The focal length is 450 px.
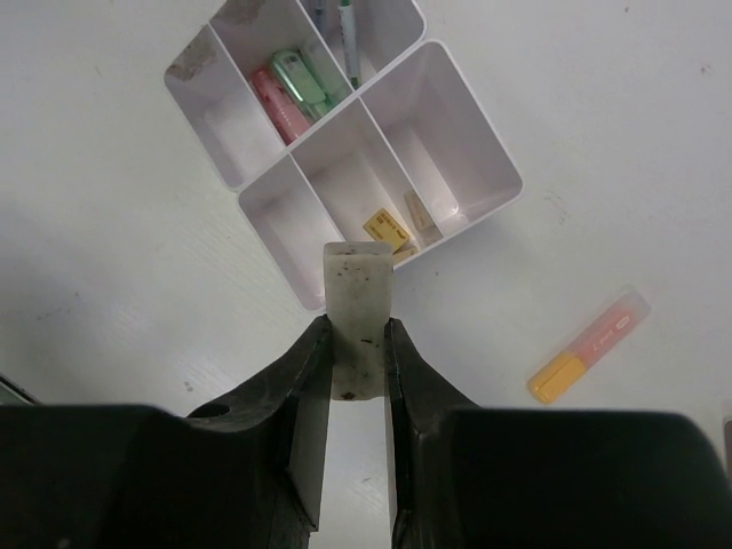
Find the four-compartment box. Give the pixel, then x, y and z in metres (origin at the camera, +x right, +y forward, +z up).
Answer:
(494, 174), at (0.069, 0.260, 0.056)

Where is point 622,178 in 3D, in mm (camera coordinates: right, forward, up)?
(205, 370, 77)

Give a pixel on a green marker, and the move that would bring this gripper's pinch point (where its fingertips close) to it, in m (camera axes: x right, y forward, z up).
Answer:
(300, 80), offset (-0.052, 0.193, 0.165)

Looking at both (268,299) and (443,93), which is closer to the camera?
(443,93)

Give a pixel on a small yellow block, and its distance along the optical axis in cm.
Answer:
[387,229], 35.0 cm

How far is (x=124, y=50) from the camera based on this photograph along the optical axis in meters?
0.36

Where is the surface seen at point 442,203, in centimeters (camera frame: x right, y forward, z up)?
(5.3, 36.1, 5.5)

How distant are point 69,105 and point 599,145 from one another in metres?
0.44

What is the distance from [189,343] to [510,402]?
0.27 m

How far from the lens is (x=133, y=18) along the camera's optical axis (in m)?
0.36

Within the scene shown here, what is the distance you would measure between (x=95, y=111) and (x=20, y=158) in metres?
0.07

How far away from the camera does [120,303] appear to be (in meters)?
0.36

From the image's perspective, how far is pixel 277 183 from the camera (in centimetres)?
31.8

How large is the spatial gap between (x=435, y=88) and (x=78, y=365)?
0.35m

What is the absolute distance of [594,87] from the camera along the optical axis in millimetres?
369

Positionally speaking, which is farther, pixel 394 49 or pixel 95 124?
pixel 95 124

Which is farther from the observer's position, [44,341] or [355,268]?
[44,341]

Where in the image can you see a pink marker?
(272, 101)

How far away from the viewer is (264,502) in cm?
6.0

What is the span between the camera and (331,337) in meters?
0.13

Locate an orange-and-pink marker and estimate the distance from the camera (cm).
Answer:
(589, 345), 36.6 cm

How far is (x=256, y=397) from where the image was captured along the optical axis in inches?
3.18
